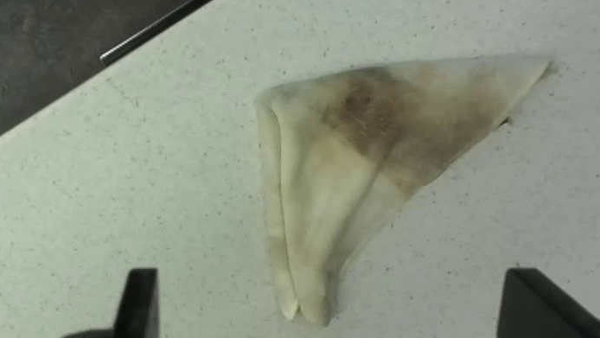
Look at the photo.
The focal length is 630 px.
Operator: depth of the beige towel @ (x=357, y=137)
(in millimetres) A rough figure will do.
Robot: 473 millimeters
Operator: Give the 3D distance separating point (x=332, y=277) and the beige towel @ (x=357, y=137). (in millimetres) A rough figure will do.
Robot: 117 millimeters
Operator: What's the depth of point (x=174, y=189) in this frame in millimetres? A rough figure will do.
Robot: 474 millimeters
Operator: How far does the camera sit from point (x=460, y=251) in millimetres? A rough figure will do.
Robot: 536 millimeters
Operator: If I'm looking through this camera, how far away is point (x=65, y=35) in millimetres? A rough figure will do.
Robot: 1302 millimeters
